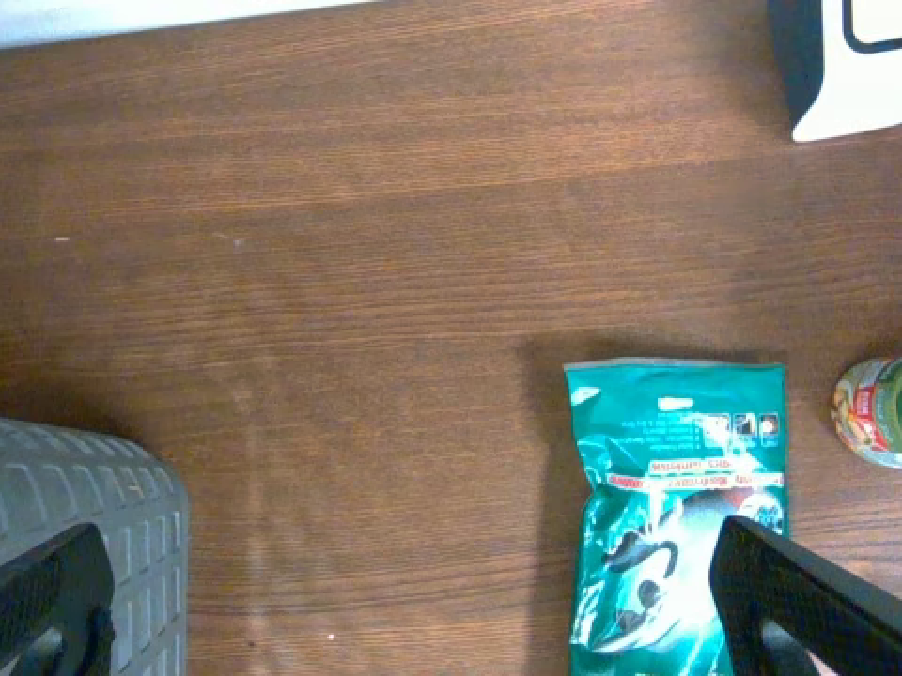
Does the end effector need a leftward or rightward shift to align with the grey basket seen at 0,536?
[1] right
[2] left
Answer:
[2]
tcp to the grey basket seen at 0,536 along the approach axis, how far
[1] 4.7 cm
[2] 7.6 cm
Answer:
[2]
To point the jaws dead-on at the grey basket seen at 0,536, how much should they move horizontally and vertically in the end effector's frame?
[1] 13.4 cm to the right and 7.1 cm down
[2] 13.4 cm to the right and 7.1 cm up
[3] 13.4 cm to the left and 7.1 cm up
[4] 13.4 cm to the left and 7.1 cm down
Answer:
[4]
